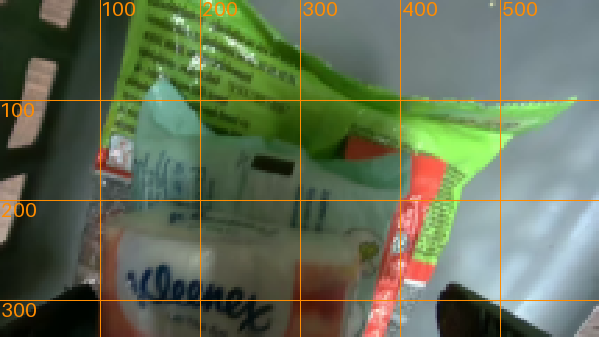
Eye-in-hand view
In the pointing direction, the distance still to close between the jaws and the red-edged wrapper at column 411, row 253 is 2.6 centimeters.
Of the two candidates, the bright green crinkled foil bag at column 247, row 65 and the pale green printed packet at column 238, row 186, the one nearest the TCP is the pale green printed packet.
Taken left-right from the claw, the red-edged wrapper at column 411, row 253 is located 5.1 centimeters to the right.
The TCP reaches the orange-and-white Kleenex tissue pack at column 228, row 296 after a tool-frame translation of 0.7 centimeters to the left, 2.3 centimeters up and 2.2 centimeters back.
